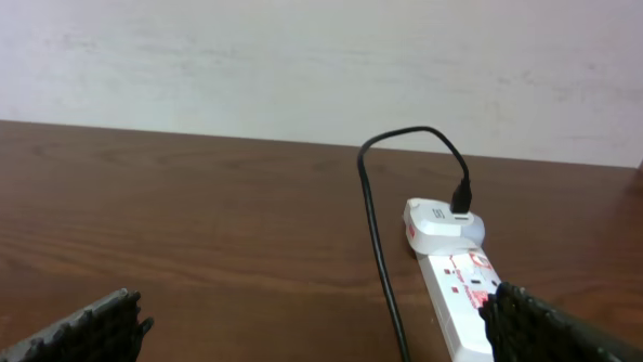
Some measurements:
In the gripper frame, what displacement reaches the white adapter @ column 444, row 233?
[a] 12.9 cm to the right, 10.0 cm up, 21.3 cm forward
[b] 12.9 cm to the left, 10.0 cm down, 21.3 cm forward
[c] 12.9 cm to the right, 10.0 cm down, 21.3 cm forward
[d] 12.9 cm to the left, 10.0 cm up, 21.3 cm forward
c
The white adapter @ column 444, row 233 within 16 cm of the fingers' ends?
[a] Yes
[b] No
b
